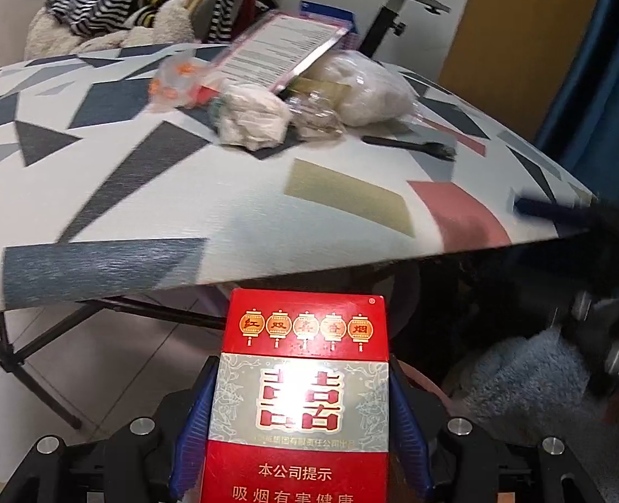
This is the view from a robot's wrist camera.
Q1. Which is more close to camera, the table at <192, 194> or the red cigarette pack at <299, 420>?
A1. red cigarette pack

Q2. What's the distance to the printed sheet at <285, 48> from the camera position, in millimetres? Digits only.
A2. 293

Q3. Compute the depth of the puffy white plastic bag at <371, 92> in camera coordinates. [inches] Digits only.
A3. 10.9

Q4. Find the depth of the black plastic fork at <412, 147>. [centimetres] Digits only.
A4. 30.8

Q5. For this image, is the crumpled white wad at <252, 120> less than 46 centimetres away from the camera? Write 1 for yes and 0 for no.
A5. 1

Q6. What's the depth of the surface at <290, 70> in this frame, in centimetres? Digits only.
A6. 27.9

